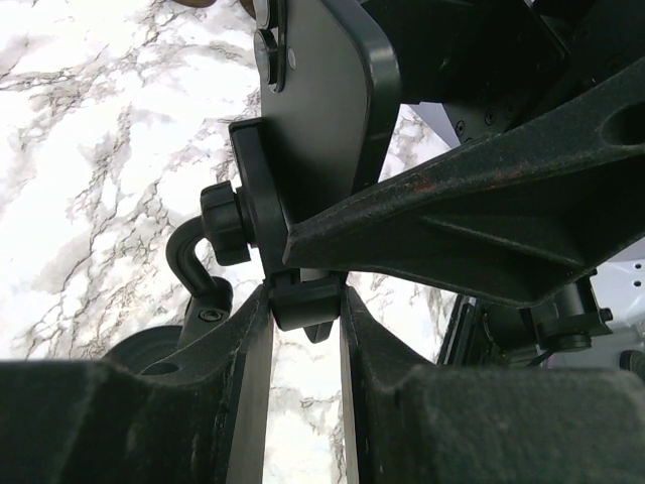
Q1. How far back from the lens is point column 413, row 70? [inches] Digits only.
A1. 6.0

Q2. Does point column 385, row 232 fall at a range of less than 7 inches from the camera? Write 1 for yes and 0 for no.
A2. 1

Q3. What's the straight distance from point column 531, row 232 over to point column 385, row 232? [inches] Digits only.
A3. 1.6

